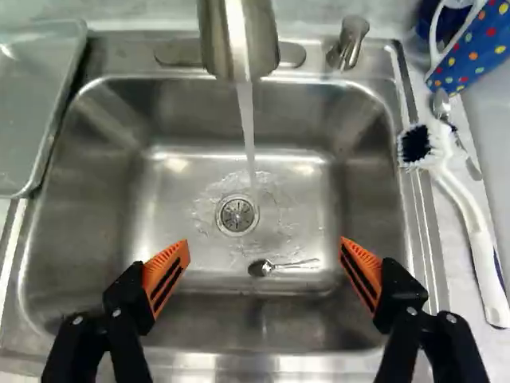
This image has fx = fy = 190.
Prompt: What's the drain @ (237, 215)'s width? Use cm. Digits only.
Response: 9.9

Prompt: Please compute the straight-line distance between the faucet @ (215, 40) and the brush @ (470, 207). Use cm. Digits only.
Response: 36.8

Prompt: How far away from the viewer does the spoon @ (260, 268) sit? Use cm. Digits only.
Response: 46.2

